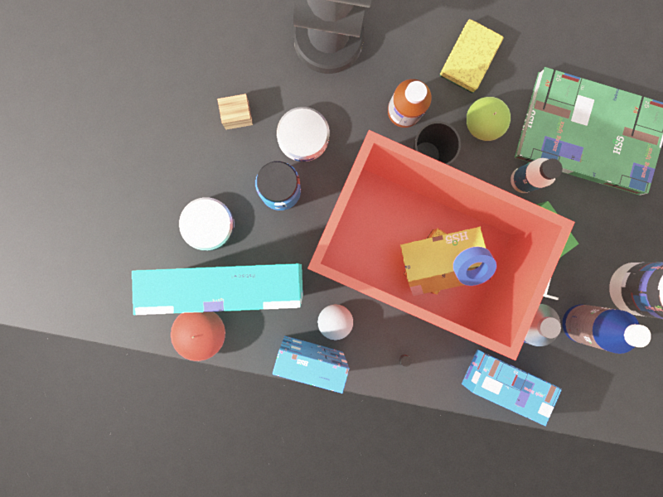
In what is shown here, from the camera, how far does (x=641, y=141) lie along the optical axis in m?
1.05

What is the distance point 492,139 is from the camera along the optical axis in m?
1.04

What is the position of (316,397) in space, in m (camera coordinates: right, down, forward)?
(-0.048, 0.464, 1.990)

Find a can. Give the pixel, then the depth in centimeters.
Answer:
[302,133], 102.7 centimeters

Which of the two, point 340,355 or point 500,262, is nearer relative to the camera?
point 340,355

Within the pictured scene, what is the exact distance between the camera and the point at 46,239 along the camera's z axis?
1.04 m

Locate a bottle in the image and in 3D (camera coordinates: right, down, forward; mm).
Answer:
[604,328], at (396, 116, 927)

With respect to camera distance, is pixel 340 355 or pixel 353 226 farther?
pixel 353 226

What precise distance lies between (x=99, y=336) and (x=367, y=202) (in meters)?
0.49

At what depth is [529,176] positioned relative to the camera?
0.98 metres

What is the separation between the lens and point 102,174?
1.05 metres

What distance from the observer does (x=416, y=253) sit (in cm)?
95.8

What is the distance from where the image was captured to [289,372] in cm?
87.9

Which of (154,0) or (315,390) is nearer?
(154,0)

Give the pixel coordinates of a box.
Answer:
(511,388)

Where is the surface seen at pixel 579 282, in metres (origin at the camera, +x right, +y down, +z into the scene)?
(0.417, 0.058, 1.072)

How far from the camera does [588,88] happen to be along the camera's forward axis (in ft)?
3.45

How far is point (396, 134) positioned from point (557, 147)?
0.865 feet

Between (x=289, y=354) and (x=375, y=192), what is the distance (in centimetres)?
32.7

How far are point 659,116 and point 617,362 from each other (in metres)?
0.41
